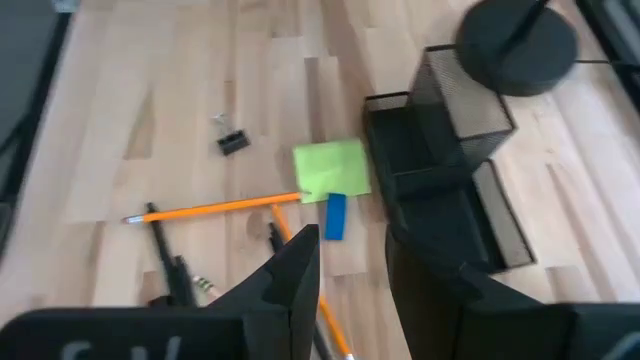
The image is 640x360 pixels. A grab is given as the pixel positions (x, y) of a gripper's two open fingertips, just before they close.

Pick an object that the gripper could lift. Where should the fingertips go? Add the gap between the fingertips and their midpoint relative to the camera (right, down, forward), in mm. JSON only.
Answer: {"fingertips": [[227, 130], [241, 156]], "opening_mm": 39, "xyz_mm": [-105, -43, 371]}

